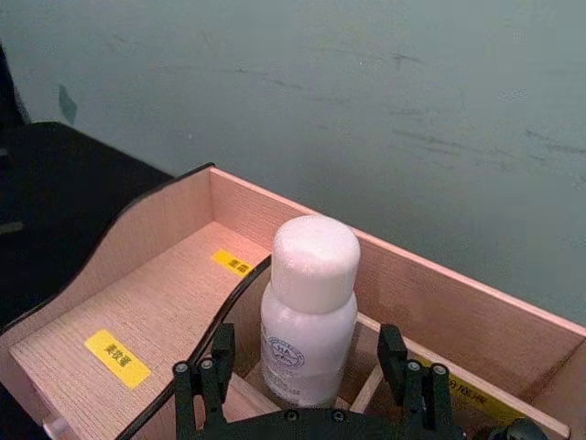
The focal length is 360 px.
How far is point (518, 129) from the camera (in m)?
0.262
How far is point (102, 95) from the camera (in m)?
0.579
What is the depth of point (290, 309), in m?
0.148
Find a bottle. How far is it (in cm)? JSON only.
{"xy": [308, 309], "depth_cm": 14.4}
